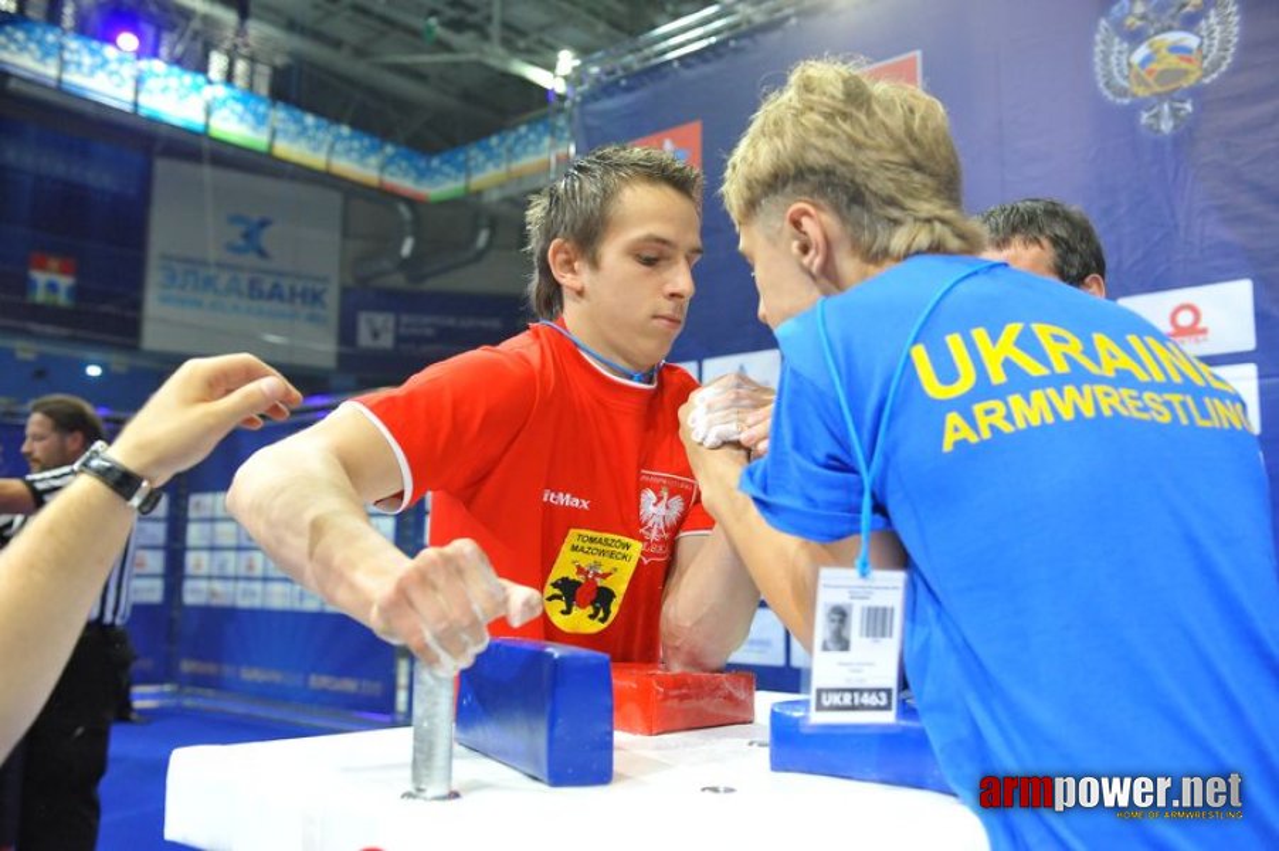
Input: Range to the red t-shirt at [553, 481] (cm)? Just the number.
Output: 182.5
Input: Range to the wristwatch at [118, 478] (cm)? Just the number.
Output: 124.1
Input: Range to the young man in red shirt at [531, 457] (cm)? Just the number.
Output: 180.5
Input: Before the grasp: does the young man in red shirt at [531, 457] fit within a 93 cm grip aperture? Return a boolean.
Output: True
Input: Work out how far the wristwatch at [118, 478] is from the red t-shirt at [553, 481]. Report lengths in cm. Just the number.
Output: 66.9
